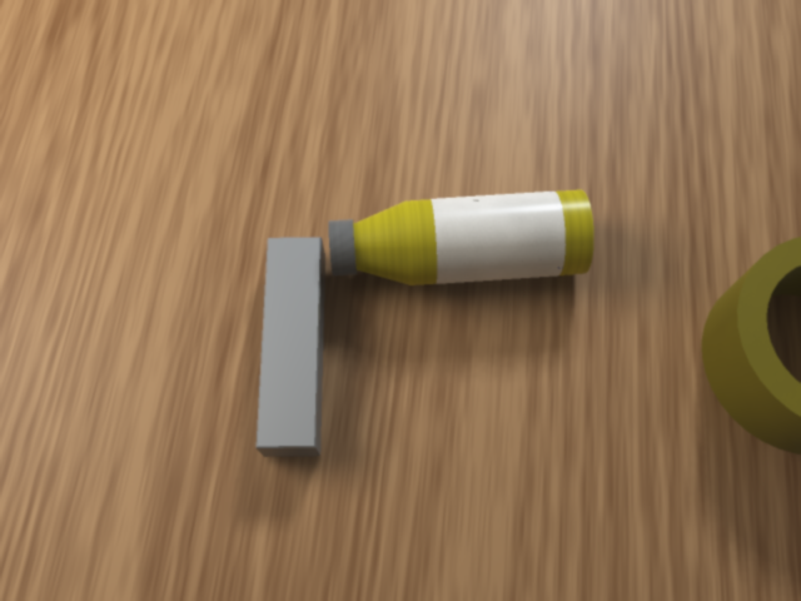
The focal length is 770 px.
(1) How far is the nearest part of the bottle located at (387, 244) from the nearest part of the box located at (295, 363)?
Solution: approx. 5 millimetres
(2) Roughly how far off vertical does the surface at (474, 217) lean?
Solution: approx. 86°
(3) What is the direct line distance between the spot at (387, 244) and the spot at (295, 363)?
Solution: approx. 77 millimetres
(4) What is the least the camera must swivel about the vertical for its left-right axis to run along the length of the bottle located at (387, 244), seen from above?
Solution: approx. 4°
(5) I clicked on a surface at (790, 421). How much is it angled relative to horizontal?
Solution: approx. 90°
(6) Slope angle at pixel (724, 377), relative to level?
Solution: approx. 90°
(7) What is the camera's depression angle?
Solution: approx. 69°
